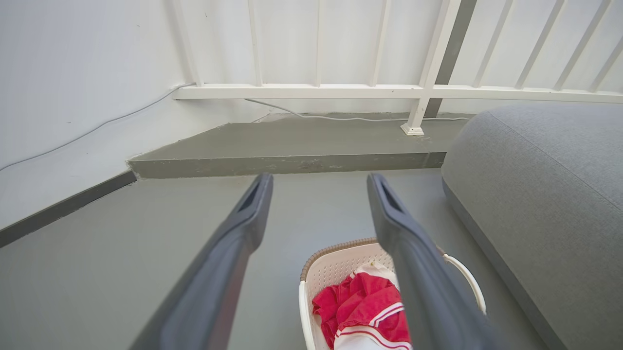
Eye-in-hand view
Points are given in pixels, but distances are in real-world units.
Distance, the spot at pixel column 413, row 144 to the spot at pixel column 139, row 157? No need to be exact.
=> Somewhere around 935 mm.
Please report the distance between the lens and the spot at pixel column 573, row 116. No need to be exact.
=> 469 mm or so.
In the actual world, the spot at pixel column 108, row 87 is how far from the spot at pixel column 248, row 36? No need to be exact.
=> 468 mm
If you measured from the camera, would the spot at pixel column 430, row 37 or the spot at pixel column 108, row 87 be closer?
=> The closer one is the spot at pixel column 108, row 87.
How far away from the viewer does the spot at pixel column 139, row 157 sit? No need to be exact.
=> That's 745 mm.
